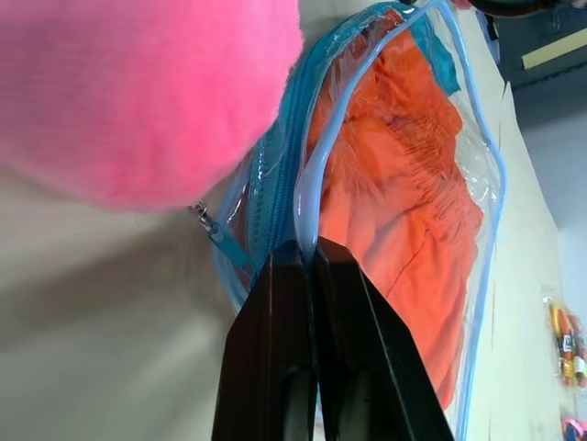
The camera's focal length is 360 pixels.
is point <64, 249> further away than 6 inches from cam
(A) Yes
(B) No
B
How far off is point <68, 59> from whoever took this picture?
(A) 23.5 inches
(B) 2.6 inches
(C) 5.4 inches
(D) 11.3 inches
B
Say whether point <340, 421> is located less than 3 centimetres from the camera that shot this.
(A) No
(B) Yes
A
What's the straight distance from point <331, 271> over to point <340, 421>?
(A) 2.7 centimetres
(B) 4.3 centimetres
A
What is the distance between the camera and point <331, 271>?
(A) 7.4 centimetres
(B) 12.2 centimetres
A
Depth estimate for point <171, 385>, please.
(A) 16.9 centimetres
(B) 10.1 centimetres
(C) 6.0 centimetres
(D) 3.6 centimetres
B
